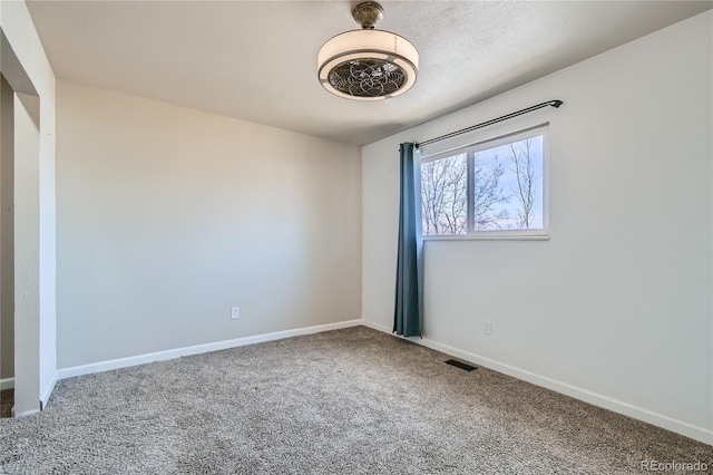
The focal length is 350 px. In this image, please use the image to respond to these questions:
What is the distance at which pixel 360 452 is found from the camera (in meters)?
1.79

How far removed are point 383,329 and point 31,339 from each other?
3.17 m

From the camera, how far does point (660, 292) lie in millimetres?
2059

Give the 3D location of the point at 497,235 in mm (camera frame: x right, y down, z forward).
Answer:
(1218, -14, 2986)

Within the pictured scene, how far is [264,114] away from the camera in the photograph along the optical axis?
3.46 m

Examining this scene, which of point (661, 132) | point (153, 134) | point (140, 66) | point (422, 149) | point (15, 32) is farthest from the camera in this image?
point (422, 149)

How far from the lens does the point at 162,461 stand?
170cm

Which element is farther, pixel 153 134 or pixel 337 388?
pixel 153 134

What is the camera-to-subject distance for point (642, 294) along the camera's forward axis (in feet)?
6.99

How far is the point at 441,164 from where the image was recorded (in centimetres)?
361

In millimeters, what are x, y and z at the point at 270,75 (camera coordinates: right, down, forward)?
(-657, -1233, 2629)

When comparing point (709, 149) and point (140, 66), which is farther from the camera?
point (140, 66)

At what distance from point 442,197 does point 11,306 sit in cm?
374

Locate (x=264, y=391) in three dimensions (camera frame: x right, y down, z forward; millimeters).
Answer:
(-667, 1119, 2506)

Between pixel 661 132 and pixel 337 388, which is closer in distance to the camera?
pixel 661 132

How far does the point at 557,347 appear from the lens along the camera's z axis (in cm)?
254

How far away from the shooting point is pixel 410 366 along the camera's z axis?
3.05 metres

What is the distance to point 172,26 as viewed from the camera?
6.71ft

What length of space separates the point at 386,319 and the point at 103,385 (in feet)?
9.11

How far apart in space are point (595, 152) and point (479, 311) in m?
1.56

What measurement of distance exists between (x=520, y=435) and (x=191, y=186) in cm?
329

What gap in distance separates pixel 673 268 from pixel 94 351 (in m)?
4.17

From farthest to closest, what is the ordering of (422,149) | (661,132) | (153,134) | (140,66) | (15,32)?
1. (422,149)
2. (153,134)
3. (140,66)
4. (661,132)
5. (15,32)
